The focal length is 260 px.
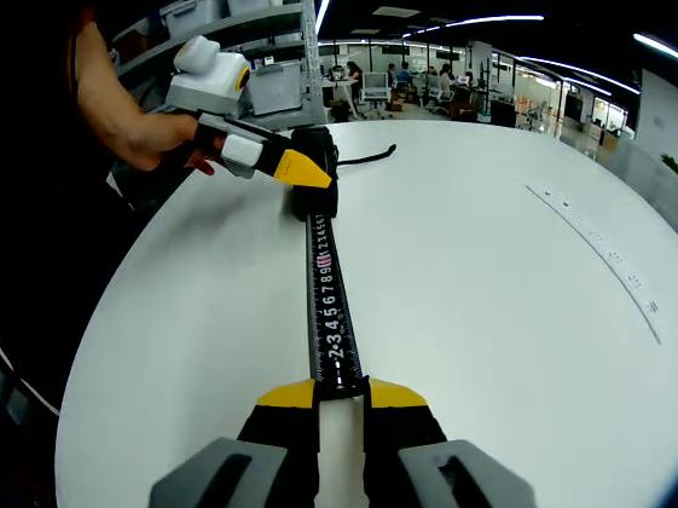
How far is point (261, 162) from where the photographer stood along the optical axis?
210 millimetres

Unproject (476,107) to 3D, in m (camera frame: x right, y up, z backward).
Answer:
(2.421, 2.627, -3.507)

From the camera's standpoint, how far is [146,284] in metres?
0.20

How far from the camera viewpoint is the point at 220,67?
0.572 ft

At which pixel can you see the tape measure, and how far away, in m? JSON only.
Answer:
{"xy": [316, 201], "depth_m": 0.242}

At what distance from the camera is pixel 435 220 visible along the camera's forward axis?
24.1 cm

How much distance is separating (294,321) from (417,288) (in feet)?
0.30

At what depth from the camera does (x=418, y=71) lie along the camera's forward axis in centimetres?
474.2

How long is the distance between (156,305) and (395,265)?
212 mm

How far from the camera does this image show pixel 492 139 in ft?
1.63

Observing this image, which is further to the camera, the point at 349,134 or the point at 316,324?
the point at 349,134

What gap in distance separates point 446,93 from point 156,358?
211.04 inches

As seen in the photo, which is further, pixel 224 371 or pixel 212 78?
pixel 212 78

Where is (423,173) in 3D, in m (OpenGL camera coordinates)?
(0.118, 0.113, -0.331)

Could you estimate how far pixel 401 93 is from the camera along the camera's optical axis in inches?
188.45

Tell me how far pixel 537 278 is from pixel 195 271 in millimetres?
307

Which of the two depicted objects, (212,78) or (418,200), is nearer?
(212,78)

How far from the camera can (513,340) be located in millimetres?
134
